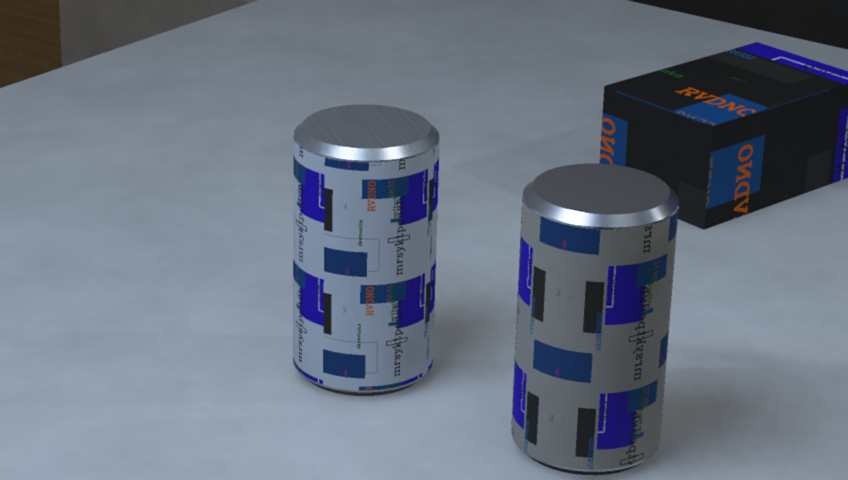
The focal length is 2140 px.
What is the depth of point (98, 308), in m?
1.068
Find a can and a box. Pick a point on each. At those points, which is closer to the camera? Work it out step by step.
Can: at (593, 317), depth ≈ 89.2 cm
Box: at (731, 130), depth ≈ 116.9 cm
Depths: 89.2 < 116.9
Answer: can
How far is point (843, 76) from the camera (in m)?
1.237
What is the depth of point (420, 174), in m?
0.953
